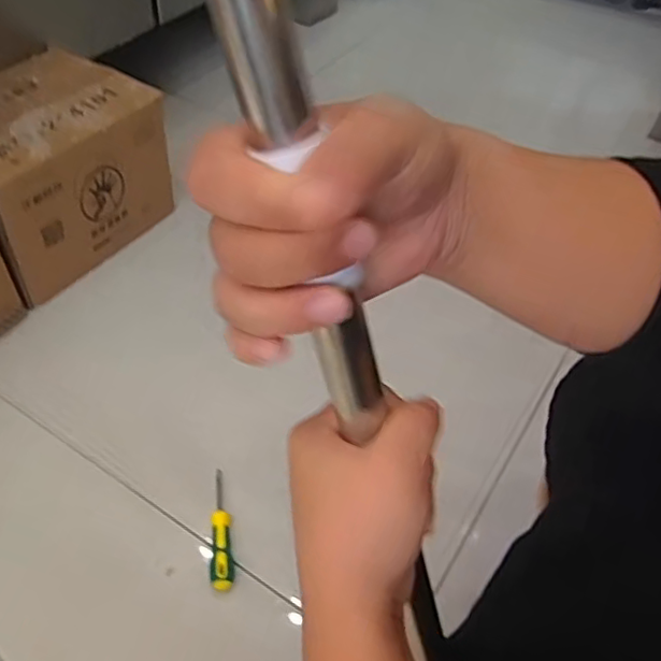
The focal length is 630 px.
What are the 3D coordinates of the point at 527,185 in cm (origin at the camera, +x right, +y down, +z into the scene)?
(7.7, -5.7, 26.1)

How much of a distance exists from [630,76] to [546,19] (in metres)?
0.267

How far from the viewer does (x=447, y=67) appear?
1726mm

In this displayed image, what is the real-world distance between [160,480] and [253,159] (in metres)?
0.683

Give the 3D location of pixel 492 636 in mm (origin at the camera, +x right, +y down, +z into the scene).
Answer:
(107, 204, 419)

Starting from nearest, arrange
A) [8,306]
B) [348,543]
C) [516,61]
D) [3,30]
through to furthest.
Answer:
[348,543], [8,306], [3,30], [516,61]

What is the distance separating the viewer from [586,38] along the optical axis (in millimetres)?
1780

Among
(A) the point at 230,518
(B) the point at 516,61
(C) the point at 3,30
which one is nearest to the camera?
(A) the point at 230,518

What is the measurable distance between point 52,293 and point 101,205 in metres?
0.160

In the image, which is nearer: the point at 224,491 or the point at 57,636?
the point at 57,636

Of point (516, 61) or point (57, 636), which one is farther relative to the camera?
point (516, 61)

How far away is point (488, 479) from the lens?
2.670 ft

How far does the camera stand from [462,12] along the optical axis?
1.760 m

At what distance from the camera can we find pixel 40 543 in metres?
0.715

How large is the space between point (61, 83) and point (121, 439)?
0.593m

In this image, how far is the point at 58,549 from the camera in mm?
713

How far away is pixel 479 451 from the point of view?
826 mm

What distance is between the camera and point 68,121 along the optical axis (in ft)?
3.045

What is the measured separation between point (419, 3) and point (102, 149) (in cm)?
118.8

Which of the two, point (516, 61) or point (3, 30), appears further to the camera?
point (516, 61)

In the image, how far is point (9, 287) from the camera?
0.902m

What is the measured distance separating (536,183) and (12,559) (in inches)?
27.66

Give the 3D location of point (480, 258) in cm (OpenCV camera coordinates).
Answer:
(5.9, -2.8, 26.0)
